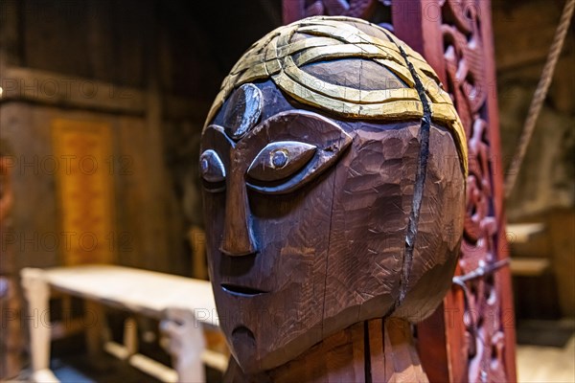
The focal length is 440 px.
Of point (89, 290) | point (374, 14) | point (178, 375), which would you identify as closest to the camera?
point (374, 14)

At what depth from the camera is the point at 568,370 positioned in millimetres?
1528

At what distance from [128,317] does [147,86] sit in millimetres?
1569

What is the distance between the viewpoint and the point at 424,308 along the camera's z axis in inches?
26.1

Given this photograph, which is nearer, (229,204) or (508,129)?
(229,204)

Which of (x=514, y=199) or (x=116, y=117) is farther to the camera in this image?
(x=116, y=117)

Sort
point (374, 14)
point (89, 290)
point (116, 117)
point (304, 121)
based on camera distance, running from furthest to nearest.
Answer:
1. point (116, 117)
2. point (89, 290)
3. point (374, 14)
4. point (304, 121)

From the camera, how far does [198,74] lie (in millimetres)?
3045

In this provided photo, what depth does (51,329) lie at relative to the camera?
2.57 metres

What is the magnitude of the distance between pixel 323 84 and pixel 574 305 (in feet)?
8.25

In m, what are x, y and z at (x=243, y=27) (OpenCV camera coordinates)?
(-0.22, -0.85, 2.28)

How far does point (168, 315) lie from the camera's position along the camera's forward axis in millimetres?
1418

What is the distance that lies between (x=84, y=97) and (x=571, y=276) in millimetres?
3045

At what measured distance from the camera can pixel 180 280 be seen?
2.09 metres

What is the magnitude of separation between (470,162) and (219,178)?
547mm

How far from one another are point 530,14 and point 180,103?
2277 mm

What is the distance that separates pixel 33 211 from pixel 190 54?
1.41 meters

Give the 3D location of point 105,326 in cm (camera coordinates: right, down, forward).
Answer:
(-115, 86, 280)

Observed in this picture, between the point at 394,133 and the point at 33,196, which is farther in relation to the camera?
the point at 33,196

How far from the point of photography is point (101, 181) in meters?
2.84

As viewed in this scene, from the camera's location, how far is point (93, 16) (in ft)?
8.45

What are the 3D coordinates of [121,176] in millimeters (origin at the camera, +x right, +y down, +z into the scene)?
(-1115, -100, 2967)

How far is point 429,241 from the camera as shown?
61cm
